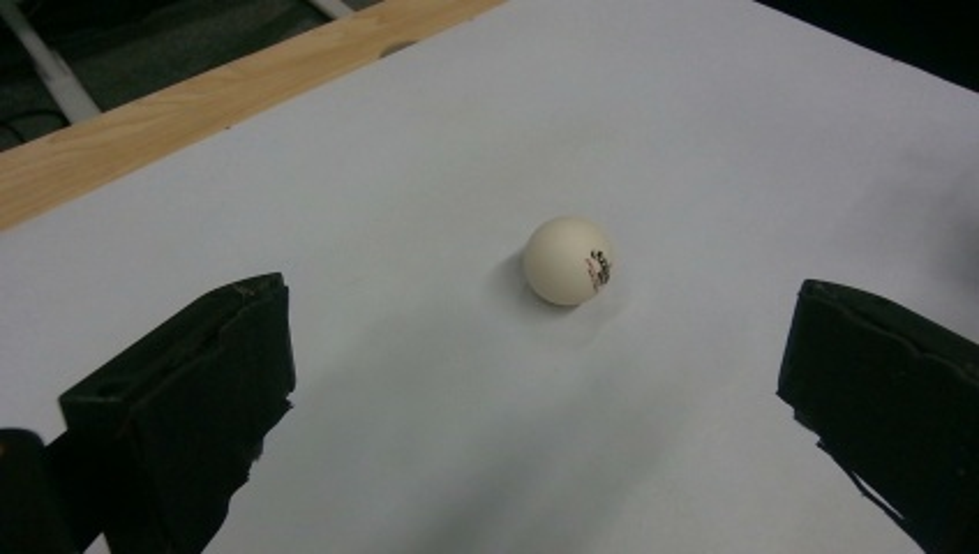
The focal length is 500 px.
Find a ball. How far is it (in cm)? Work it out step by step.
Pixel: (566, 261)
Opposite edges: (535, 293), (599, 229)
Size in the image = √((599 − 535)² + (293 − 229)²) = 91 px
Real size ≈ 3.9 cm
Distance = focal length × real size / size in the image = 500 × 3.9 / 91 = 21.4 cm
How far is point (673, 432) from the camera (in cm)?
20.5
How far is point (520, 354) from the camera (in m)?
0.22
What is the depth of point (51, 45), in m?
1.41
